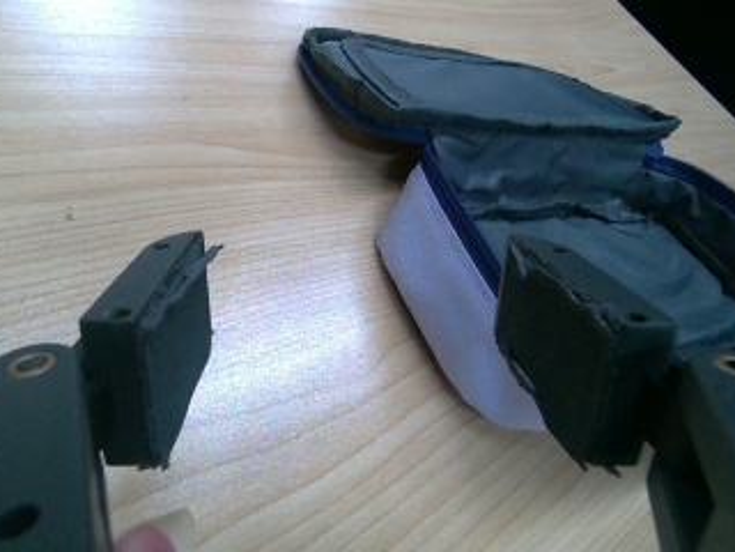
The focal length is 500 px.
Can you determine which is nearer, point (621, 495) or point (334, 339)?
point (334, 339)

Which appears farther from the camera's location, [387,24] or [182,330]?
[387,24]

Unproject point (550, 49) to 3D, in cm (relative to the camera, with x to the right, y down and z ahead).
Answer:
(14.8, -18.5, 41.9)

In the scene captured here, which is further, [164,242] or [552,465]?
[552,465]

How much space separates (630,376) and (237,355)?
0.114m

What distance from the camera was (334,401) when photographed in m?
0.166

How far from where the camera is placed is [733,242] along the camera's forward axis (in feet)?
0.976

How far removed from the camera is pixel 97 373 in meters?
0.072

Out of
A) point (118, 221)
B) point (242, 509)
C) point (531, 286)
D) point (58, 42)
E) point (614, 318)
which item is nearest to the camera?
point (614, 318)

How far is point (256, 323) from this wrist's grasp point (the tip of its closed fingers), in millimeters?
72

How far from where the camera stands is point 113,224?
0.532ft

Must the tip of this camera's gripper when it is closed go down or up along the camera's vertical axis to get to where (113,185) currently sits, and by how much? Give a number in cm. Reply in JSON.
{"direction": "up", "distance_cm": 2.8}

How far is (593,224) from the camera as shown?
28.7 centimetres

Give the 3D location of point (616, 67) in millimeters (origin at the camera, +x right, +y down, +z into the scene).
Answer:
(221, -186, 464)

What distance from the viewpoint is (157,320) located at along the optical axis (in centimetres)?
7.5

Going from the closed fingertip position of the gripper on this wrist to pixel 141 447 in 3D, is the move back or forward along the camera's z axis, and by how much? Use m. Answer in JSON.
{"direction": "back", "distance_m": 0.032}

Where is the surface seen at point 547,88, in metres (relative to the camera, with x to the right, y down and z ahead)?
(0.106, -0.111, 0.305)

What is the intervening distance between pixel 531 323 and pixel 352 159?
0.154 meters

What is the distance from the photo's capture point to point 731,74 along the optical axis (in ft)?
1.892

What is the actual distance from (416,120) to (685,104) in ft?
1.320

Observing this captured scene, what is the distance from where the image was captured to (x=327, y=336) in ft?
0.584

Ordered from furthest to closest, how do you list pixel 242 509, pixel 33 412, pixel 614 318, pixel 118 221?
1. pixel 118 221
2. pixel 242 509
3. pixel 614 318
4. pixel 33 412

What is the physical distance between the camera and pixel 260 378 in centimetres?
15.8

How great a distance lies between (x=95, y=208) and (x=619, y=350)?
159 mm

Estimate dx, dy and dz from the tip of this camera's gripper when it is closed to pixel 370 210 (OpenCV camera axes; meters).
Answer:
(0.006, -0.024, 0.115)

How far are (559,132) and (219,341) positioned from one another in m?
0.198

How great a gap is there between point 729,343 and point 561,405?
22.2cm
